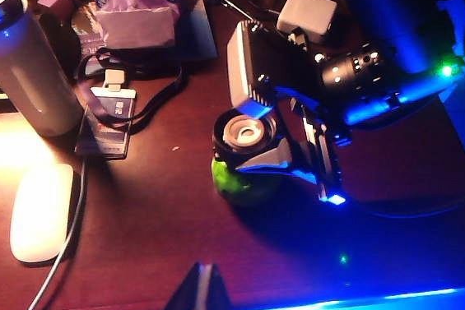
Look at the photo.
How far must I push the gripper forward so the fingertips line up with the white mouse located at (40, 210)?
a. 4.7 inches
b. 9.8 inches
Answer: b
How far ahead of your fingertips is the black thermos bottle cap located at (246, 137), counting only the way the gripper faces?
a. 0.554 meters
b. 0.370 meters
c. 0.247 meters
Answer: c
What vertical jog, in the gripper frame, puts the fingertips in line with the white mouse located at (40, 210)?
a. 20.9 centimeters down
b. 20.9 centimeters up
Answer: a
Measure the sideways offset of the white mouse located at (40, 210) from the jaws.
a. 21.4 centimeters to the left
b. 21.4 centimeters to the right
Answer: a
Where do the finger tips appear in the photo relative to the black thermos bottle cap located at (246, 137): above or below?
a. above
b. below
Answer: b
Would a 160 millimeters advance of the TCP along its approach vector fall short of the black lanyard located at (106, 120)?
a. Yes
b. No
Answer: a
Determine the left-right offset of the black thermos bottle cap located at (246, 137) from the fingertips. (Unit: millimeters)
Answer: 12 millimeters to the right
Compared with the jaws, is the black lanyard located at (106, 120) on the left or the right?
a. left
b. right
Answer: a
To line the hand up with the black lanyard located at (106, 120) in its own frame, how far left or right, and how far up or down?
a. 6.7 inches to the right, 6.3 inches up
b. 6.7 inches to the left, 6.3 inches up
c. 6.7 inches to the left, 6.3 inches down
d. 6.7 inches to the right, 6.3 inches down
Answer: c
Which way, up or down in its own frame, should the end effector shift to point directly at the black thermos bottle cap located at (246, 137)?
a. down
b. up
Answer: a
